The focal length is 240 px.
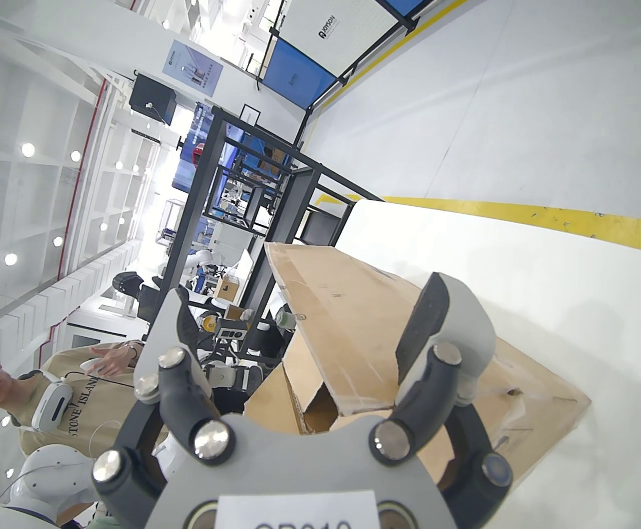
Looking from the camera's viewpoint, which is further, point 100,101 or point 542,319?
point 100,101

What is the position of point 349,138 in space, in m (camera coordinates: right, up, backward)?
(0.408, 1.385, -2.597)

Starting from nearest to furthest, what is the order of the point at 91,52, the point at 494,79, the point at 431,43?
the point at 494,79 → the point at 431,43 → the point at 91,52

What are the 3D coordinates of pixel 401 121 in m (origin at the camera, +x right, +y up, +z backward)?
(0.692, 1.096, -1.793)

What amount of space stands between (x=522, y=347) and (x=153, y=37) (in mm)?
4555

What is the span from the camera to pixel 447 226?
398mm

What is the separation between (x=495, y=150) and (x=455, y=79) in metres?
0.73

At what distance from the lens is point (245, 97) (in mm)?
3656

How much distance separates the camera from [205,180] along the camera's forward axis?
752mm

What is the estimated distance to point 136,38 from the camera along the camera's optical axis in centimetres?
273.6

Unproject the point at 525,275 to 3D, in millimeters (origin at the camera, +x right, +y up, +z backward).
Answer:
(261, -13, -281)

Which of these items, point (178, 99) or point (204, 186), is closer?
point (204, 186)

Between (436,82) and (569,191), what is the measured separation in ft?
4.25

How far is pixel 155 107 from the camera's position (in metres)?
2.98

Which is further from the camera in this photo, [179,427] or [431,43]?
[431,43]

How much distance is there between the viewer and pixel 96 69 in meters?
2.70

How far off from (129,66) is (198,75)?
0.82 meters

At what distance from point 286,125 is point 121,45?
2358 mm

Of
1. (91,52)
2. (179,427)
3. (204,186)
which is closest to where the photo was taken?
(179,427)

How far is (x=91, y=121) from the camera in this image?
374.0 cm

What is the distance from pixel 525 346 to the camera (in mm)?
262

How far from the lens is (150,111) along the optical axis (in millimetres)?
2964

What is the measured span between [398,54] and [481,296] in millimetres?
2866
